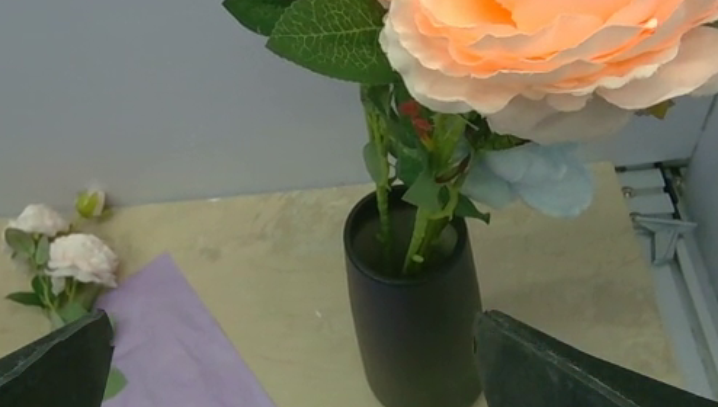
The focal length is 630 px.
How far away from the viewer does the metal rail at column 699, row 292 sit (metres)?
0.565
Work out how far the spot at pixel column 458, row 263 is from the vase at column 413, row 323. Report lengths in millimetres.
50
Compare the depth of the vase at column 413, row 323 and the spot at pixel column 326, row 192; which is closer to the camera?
vase at column 413, row 323
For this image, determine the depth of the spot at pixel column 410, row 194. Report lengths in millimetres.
300
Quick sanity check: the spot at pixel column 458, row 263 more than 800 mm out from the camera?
nope
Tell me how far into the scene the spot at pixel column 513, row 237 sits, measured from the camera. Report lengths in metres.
0.603
